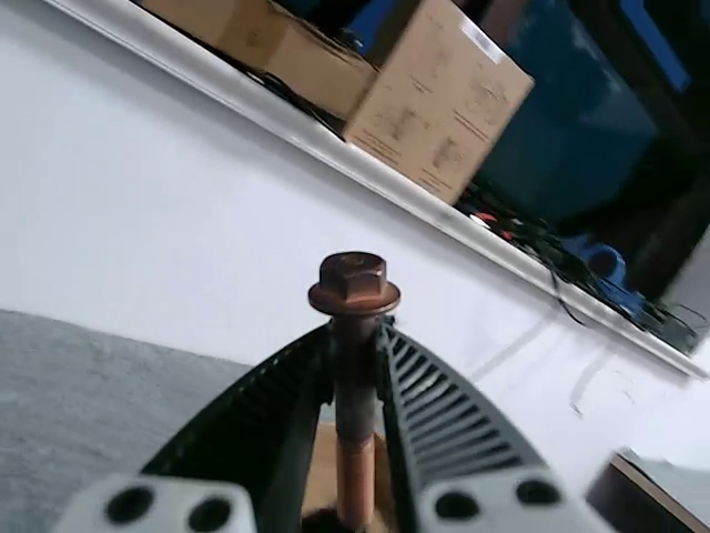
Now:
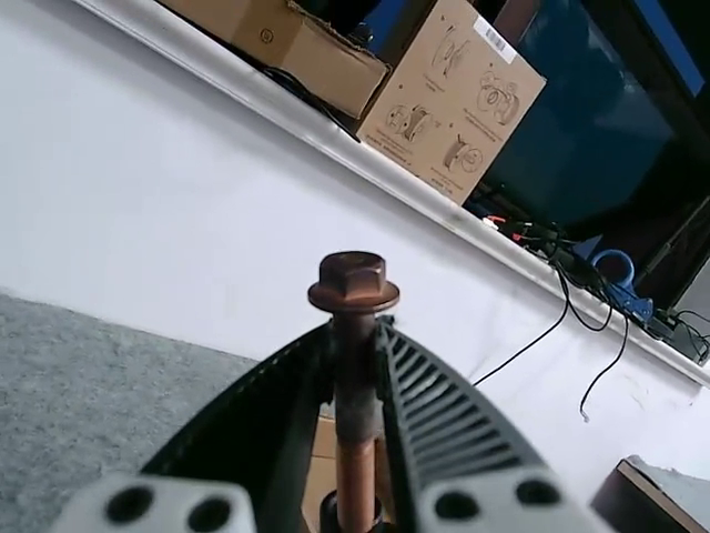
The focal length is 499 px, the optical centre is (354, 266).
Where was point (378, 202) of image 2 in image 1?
[368, 203]
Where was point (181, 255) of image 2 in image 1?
[170, 260]
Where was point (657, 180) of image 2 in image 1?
[644, 176]
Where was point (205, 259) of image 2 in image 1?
[195, 263]
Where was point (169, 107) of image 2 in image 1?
[155, 111]
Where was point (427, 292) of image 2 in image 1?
[418, 292]
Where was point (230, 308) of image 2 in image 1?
[220, 312]
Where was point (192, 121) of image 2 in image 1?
[178, 125]
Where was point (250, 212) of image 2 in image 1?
[239, 216]
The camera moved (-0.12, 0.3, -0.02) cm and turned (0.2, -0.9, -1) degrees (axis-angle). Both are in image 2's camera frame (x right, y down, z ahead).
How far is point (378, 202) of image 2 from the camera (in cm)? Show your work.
Same point in image 1: (368, 203)
Lens distortion: small
With the camera's turn undone = (368, 203) rotated by (-0.2, 0.9, 1) degrees = (377, 205)
Parallax in y = 205 − 202 = 3 px, too small to triangulate
Estimated depth ≈ 56.3 cm
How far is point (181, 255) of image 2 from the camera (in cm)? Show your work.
Same point in image 1: (170, 260)
Lens distortion: small
With the camera's turn undone = (170, 260) rotated by (-0.2, 0.9, 1) degrees = (179, 259)
Parallax in y = 259 − 255 = 4 px, too small to triangulate
Estimated depth ≈ 48.7 cm
